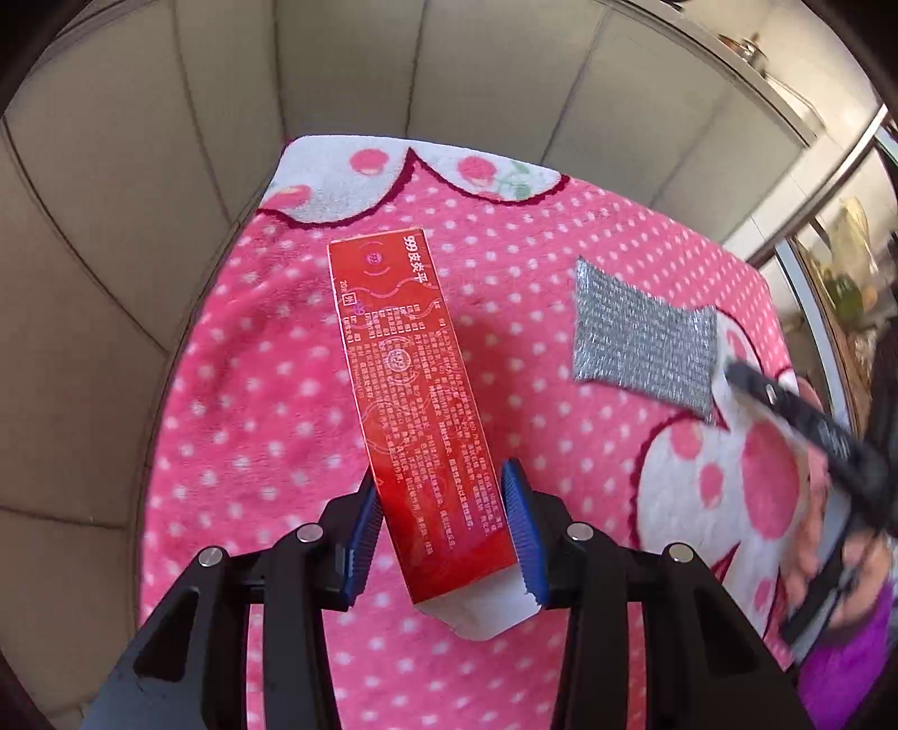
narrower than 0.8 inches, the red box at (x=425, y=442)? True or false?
false
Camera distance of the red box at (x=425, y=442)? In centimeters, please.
11.2 centimeters
